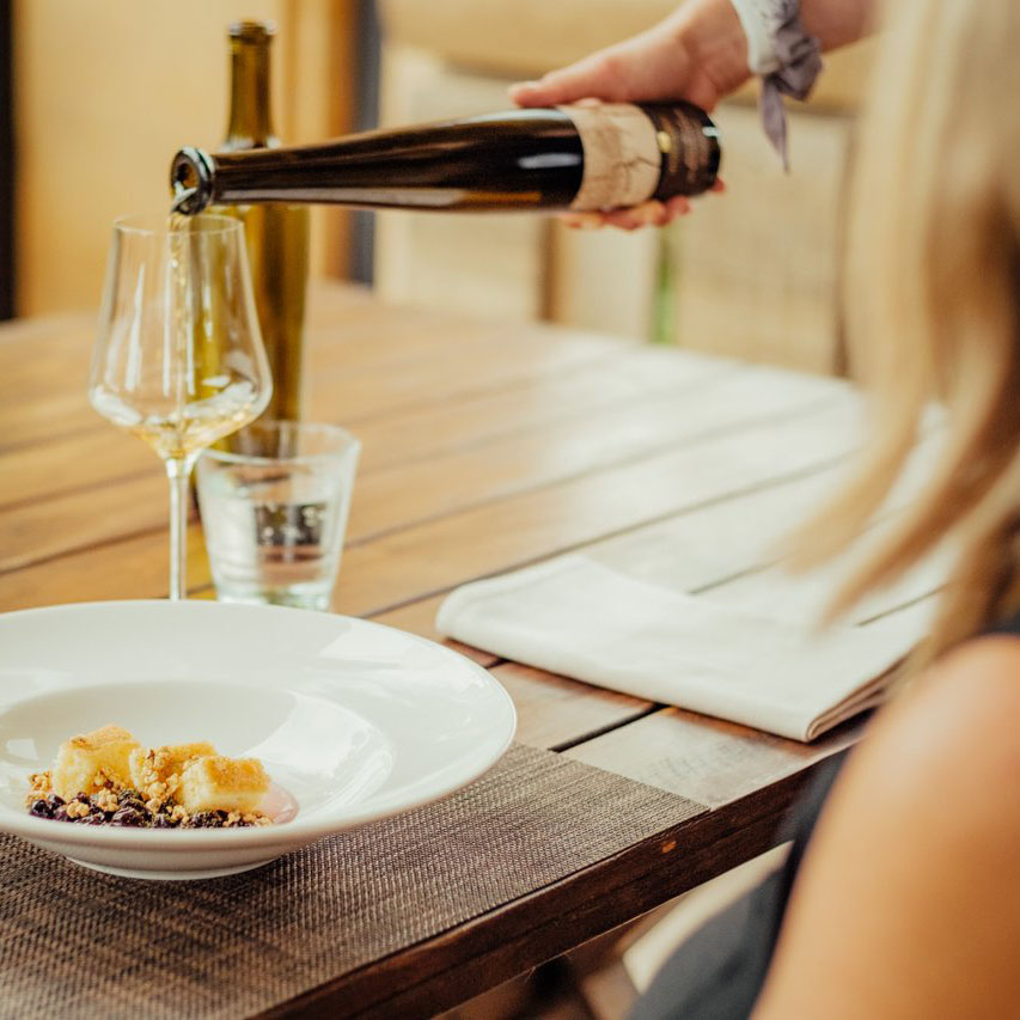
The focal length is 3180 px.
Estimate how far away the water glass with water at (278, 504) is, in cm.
171.2
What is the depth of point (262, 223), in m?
1.847
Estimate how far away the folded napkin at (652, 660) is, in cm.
165.8
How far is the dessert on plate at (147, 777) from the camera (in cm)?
141.7
